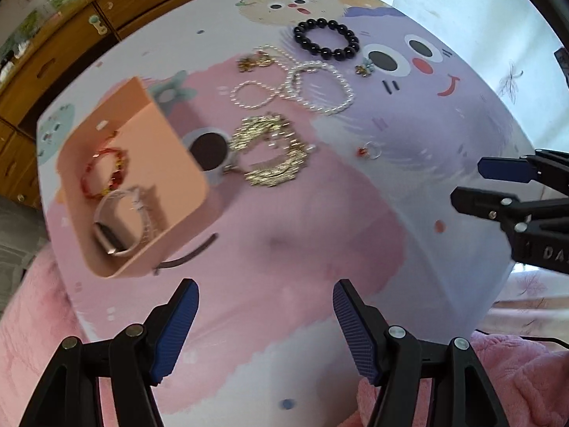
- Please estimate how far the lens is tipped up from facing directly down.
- 13°
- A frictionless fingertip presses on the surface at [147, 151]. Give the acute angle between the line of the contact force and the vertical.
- 1°
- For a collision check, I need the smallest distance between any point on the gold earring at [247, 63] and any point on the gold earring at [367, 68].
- 96 millimetres
